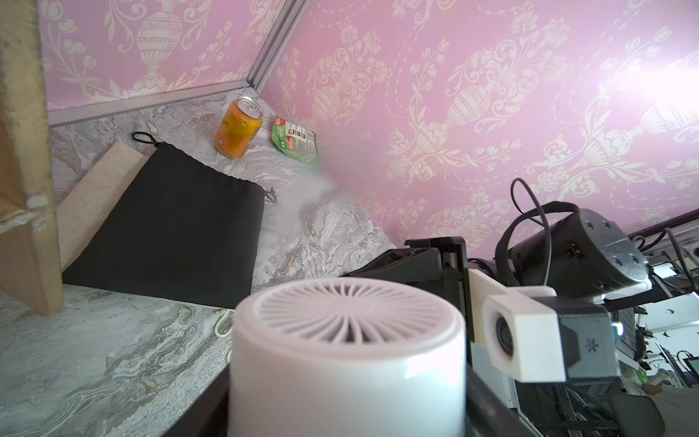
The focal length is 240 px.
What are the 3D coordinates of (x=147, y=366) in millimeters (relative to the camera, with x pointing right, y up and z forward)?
(-243, -173, 299)

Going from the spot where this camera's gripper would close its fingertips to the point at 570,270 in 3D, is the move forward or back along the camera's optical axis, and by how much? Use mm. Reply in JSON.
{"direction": "forward", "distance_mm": 89}

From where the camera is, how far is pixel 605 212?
0.635 m

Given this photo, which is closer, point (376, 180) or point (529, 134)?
point (529, 134)

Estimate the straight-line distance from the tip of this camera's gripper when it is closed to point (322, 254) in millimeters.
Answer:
487

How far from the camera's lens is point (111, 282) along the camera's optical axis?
0.302m

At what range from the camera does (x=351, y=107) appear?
720mm

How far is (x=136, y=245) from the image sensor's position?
13.23 inches

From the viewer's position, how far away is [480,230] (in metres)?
0.772

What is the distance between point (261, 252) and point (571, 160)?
2.492 feet

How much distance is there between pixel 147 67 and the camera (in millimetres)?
448

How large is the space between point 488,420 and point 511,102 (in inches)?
27.92

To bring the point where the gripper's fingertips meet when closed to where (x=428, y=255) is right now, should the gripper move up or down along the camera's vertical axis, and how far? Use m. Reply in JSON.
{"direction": "up", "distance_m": 0.022}

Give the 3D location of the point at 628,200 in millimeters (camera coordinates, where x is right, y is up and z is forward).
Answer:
(701, 33, 608)

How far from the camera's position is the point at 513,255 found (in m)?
0.222

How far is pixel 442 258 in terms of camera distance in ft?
0.660

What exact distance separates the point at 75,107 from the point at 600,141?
103.9cm

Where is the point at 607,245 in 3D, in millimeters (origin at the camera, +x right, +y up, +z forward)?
(194, -21, 181)

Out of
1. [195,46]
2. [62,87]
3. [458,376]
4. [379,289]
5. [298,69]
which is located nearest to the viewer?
[458,376]

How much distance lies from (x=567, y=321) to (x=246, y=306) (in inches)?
5.38

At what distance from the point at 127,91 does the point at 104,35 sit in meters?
0.114

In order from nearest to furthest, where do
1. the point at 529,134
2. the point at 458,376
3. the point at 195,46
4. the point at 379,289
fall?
1. the point at 458,376
2. the point at 379,289
3. the point at 195,46
4. the point at 529,134

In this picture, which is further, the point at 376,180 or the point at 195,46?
the point at 376,180

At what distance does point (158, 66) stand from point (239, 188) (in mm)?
261

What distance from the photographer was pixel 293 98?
2.498 ft

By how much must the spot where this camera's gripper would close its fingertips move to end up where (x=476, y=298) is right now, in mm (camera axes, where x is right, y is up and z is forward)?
(96, -8, 87)

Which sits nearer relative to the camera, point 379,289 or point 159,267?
point 379,289
